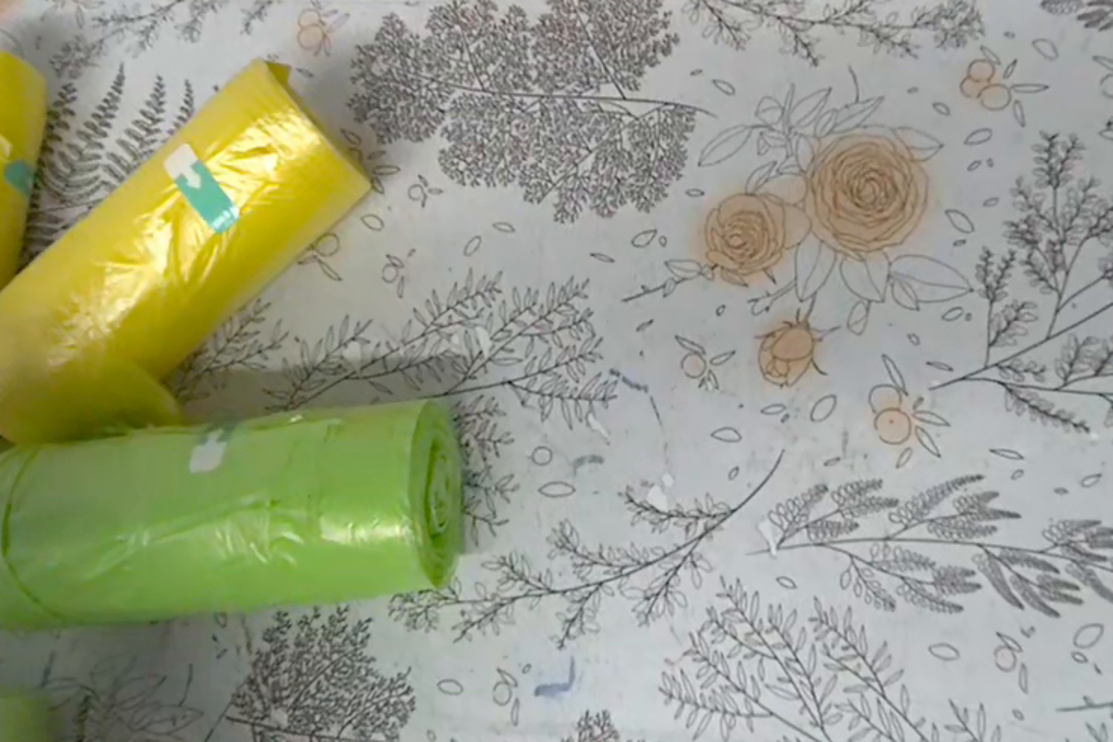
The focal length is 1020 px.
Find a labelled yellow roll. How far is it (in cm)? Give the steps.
Location: (237, 195)
Opposite edges: (1, 435), (329, 136)
Span in pixels = √((329 − 1)² + (435 − 136)²) = 444 px
Physical span ≈ 13.1 cm
Distance from the camera = focal length × physical span / span in pixels = 1020 × 13.1 / 444 = 30.1 cm
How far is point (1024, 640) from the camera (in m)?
0.285
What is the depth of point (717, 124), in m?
0.344
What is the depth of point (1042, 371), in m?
0.304
